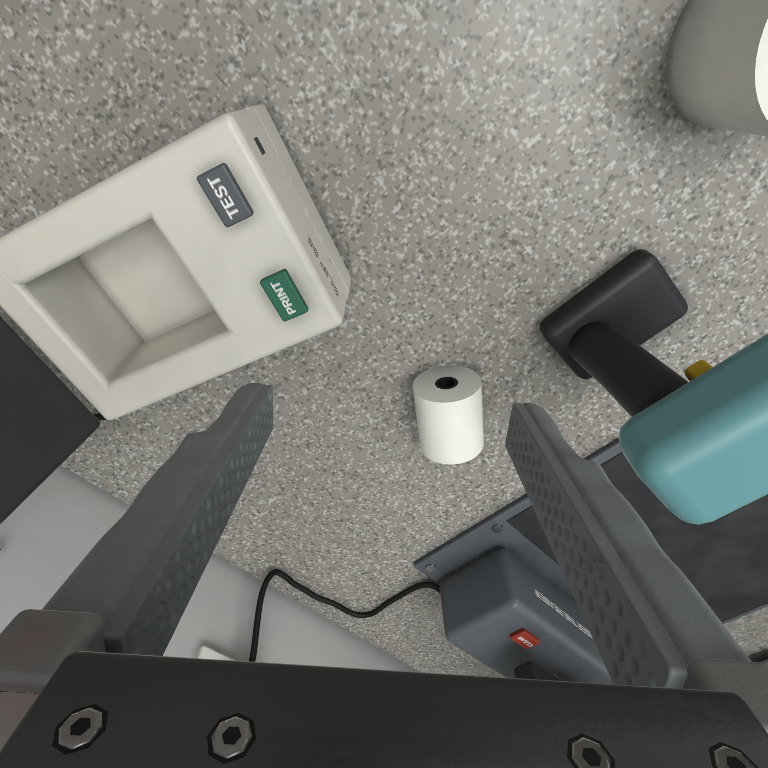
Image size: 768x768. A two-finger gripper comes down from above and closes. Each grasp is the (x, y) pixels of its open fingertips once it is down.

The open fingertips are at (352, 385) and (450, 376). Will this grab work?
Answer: No

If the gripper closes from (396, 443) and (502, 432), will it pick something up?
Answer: Yes

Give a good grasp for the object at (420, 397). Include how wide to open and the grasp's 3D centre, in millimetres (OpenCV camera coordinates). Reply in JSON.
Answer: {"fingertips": [[402, 414], [493, 404]], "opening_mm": 70, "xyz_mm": [49, 20, 376]}

